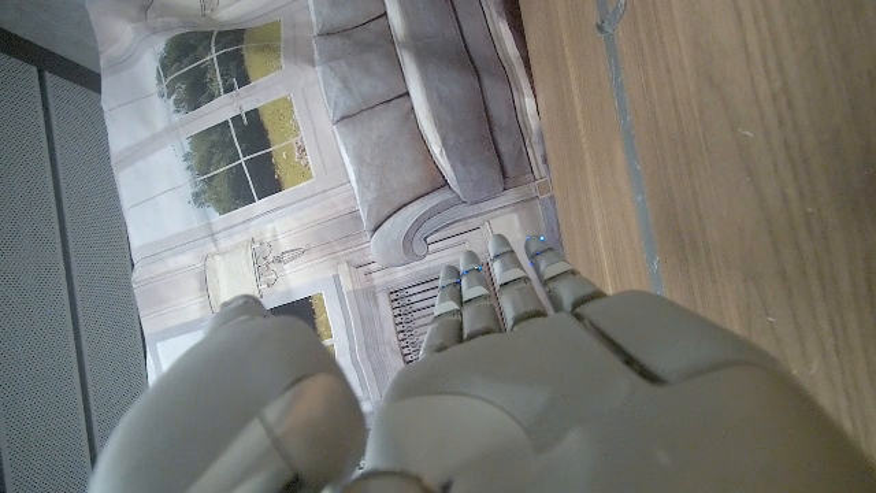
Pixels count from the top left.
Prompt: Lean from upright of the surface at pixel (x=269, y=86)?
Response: 2 deg

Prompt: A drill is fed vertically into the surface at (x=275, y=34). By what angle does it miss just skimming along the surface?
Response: 12 deg

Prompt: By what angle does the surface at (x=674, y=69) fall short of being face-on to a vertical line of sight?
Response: 0 deg

